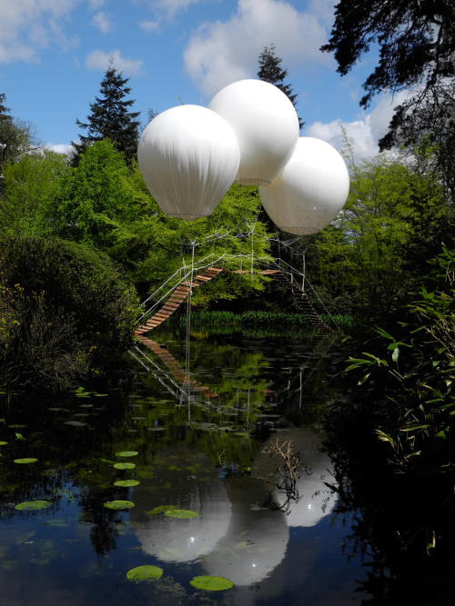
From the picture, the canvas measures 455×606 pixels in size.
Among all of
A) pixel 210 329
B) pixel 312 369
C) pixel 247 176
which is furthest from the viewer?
pixel 210 329

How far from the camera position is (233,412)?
7.04 metres

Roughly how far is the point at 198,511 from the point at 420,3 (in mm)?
8395

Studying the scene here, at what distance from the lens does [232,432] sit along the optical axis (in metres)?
6.01

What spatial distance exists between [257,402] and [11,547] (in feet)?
16.0

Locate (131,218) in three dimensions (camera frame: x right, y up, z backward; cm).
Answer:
(-495, 436, -2855)

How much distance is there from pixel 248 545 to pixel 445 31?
844 cm

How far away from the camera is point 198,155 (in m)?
4.73

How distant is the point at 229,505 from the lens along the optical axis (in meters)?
3.91

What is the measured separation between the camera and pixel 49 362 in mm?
7766

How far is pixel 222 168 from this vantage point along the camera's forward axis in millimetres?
4875

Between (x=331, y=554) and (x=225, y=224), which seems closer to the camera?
(x=331, y=554)

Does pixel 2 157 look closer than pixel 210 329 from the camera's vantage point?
No

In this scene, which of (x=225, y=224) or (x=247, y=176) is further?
(x=225, y=224)

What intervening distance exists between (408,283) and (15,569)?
5621 millimetres

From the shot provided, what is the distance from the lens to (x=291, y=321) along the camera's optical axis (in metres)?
27.4

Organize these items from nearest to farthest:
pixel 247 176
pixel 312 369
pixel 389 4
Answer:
pixel 247 176 → pixel 389 4 → pixel 312 369

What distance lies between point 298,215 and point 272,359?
24.6ft

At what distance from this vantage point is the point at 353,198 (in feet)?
78.4

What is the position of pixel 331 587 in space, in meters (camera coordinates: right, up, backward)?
(0.54, -1.49, -2.89)

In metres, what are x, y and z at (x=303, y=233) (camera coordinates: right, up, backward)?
(0.82, 0.75, -5.95)

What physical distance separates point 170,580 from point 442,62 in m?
9.02

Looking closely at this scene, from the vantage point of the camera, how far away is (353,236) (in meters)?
25.2
